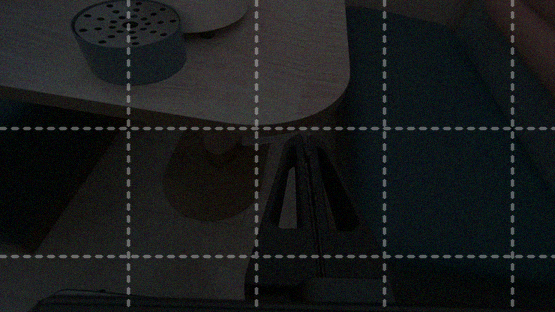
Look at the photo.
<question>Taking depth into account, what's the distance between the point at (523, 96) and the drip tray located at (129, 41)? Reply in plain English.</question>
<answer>Straight line: 108.8 centimeters.</answer>
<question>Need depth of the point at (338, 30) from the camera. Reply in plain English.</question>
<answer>Close to 49.3 centimeters.</answer>
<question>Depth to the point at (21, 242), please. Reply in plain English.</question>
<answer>Looks like 81.4 centimeters.</answer>
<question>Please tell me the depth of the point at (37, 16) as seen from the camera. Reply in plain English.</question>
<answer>It's roughly 42.2 centimeters from the lens.</answer>
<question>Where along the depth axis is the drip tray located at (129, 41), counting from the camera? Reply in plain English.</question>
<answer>30.7 centimeters, roughly.</answer>
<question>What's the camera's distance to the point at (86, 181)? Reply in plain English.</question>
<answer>Close to 105.8 centimeters.</answer>
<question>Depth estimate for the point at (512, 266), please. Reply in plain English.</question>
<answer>Approximately 57.7 centimeters.</answer>
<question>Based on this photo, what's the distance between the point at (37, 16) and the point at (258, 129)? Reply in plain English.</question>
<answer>approx 40.2 centimeters</answer>
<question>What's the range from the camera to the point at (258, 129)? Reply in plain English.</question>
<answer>I'd estimate 32.0 centimeters.</answer>
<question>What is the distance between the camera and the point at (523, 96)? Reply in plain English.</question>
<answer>It's about 85.9 centimeters away.</answer>
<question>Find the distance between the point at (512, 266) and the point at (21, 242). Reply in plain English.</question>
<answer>approx 126.4 centimeters</answer>
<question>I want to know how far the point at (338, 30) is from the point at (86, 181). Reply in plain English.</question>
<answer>Close to 105.4 centimeters.</answer>
